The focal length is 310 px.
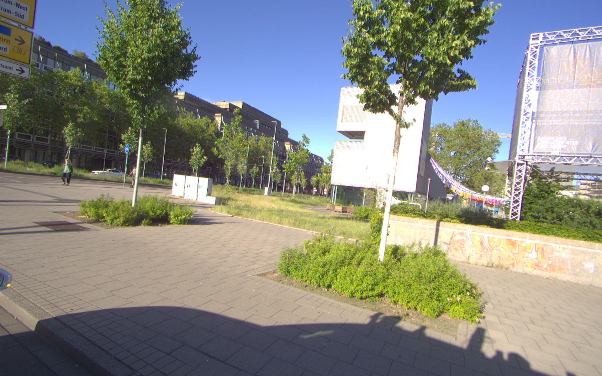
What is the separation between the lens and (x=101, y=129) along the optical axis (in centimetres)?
5643

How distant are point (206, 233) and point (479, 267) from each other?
6818 mm

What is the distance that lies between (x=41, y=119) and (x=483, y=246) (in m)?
63.1

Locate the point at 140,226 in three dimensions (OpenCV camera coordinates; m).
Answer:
(-4.06, 0.73, 7.76)

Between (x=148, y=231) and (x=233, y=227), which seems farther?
(x=233, y=227)

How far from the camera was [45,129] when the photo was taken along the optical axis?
55.3 metres

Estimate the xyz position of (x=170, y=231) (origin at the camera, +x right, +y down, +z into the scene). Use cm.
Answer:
(-323, 82, 759)

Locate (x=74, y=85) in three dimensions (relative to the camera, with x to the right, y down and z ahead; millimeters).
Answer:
(-36311, -17029, 49334)

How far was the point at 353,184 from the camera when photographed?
1362 inches

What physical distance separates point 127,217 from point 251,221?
437 centimetres

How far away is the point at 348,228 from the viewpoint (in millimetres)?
12439

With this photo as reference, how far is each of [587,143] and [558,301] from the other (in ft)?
33.2

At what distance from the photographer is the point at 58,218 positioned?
768cm

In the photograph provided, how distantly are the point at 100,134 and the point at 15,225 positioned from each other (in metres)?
58.3

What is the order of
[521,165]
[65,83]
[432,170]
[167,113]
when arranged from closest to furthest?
[167,113], [521,165], [432,170], [65,83]

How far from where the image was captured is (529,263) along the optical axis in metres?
7.31

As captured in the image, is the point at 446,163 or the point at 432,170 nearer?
the point at 432,170

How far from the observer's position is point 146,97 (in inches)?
348

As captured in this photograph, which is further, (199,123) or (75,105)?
(199,123)

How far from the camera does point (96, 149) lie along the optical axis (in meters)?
64.4

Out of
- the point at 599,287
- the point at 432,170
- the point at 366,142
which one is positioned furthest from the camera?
the point at 432,170

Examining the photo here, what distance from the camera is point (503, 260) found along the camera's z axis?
7574 millimetres

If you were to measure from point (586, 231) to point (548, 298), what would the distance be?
8.07 meters
